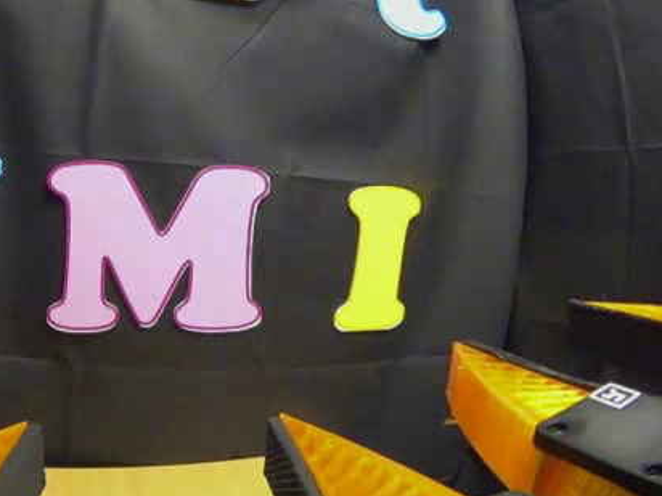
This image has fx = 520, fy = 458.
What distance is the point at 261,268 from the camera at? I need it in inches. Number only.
33.2
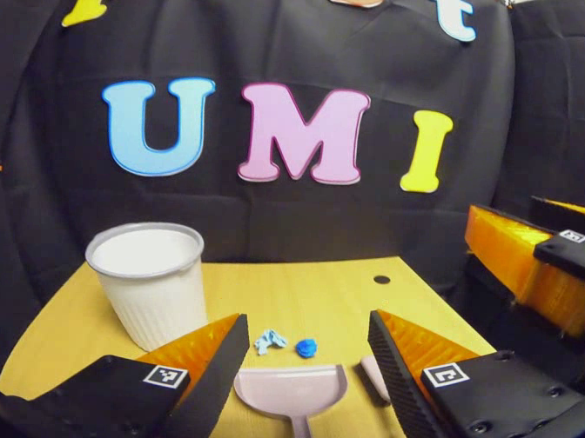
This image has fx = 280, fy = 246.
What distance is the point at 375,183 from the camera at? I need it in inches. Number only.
30.5
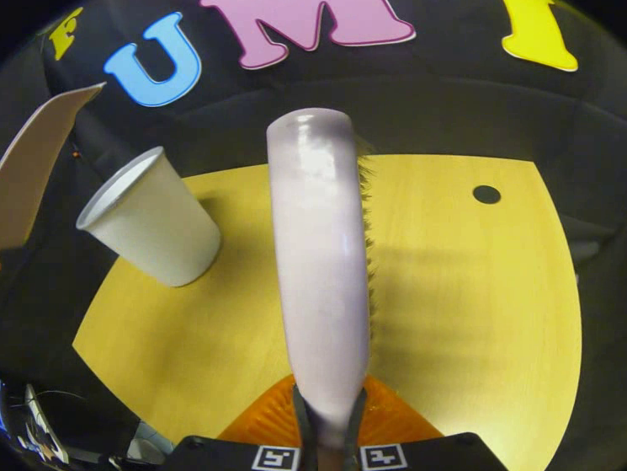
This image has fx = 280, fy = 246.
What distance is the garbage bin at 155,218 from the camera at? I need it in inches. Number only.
14.3
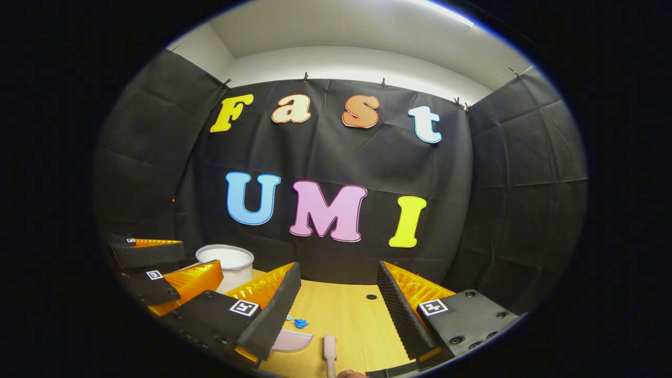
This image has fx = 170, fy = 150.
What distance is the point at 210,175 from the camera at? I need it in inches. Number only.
38.3
